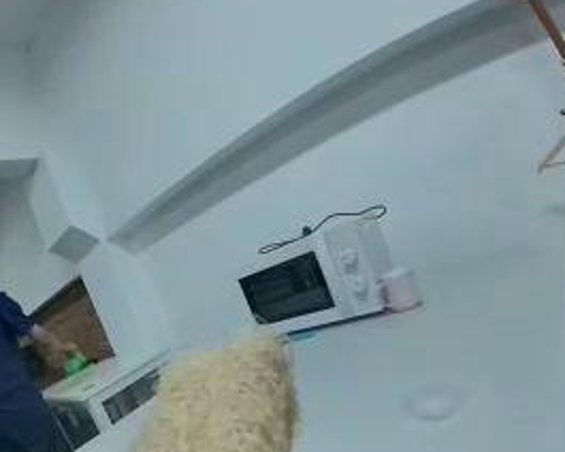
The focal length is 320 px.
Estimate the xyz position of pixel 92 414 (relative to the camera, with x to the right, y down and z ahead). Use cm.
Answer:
(-76.9, 77.1, 101.6)

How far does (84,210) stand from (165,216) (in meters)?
0.510

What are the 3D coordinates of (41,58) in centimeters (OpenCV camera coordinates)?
(-155.0, -127.4, 180.0)

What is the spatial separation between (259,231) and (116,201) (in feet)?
2.743

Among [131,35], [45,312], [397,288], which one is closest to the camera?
[397,288]

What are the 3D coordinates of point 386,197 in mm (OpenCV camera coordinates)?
(389, -113, 1250)

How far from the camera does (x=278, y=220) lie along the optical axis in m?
1.449

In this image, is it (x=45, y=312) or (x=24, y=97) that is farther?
(x=45, y=312)

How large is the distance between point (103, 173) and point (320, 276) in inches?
56.55

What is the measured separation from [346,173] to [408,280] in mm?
618

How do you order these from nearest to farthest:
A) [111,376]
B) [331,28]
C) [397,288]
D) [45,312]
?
[397,288]
[331,28]
[111,376]
[45,312]

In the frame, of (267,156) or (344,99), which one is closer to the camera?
(344,99)

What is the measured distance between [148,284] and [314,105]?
133.4 cm

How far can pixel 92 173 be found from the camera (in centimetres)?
170.3

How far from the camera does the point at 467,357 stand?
1.498 feet

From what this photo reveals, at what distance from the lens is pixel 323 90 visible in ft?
4.072

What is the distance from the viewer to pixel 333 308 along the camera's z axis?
0.858 metres

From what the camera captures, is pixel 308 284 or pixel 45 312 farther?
pixel 45 312

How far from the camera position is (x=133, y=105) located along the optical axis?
1532mm

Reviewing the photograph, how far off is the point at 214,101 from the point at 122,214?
79.4cm

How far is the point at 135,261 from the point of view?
1.815 metres

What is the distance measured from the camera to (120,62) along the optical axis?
153.4 cm

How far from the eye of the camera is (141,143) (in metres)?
1.533
